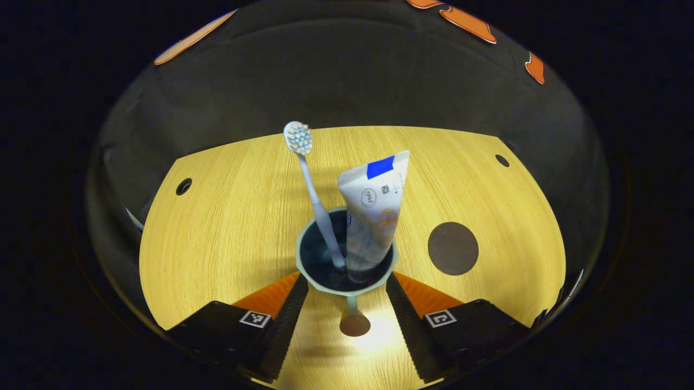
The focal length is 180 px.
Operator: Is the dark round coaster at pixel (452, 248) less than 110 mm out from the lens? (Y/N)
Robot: N.
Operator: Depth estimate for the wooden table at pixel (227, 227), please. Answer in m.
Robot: It's about 0.255 m away.
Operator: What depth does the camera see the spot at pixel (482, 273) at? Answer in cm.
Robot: The spot at pixel (482, 273) sits about 19.2 cm away.
